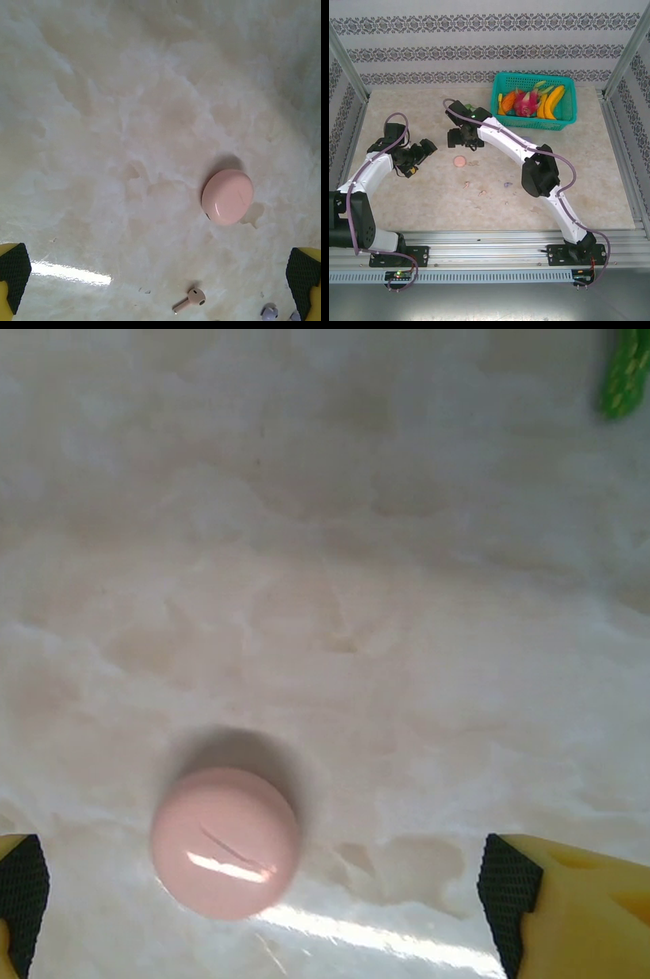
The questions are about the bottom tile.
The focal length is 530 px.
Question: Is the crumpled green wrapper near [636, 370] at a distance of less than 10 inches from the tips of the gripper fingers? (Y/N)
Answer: Y

